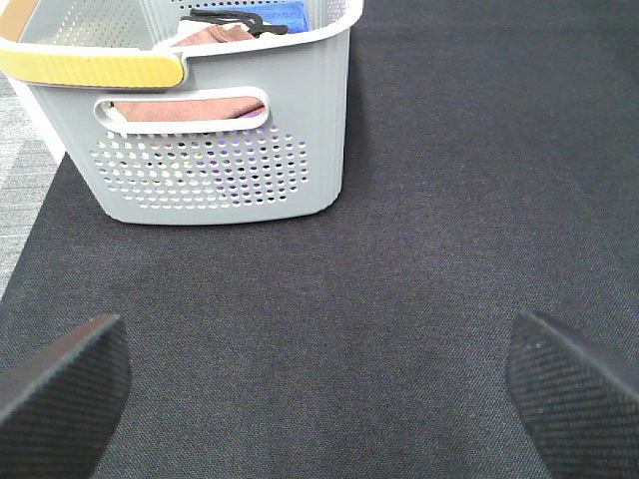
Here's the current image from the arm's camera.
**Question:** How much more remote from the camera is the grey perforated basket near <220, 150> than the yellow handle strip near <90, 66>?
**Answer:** 6.8 cm

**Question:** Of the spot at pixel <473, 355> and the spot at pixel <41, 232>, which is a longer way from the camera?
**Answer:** the spot at pixel <41, 232>

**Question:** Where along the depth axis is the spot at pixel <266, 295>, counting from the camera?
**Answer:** 39.5 cm

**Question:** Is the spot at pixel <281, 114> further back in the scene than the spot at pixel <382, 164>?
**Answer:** no

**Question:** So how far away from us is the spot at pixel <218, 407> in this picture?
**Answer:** 34.1 cm

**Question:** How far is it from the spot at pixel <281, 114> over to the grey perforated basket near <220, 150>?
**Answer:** 5.6 cm

